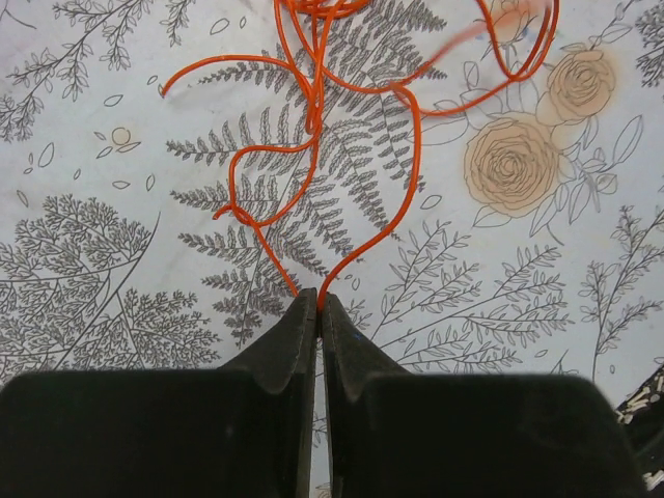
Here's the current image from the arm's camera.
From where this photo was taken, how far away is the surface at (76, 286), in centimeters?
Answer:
Approx. 17.3 cm.
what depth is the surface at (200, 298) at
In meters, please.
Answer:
Approx. 0.174 m.
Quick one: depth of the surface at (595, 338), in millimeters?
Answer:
Approx. 178 mm.
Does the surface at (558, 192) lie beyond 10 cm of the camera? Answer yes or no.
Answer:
Yes.
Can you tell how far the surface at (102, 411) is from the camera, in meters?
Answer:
Approx. 0.032 m.
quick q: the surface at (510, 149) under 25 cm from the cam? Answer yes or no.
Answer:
Yes.
